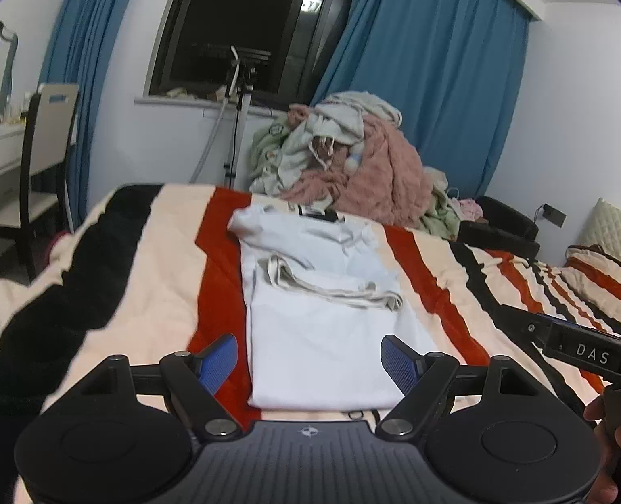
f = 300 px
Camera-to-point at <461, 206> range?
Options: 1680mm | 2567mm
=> 1680mm
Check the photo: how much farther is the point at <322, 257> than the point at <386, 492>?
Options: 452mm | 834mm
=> 452mm
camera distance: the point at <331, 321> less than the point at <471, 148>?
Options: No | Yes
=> Yes
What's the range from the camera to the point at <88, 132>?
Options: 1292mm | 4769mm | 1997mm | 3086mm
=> 1292mm
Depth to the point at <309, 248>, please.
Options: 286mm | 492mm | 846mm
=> 492mm
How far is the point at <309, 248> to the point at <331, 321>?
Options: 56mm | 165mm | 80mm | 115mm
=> 165mm
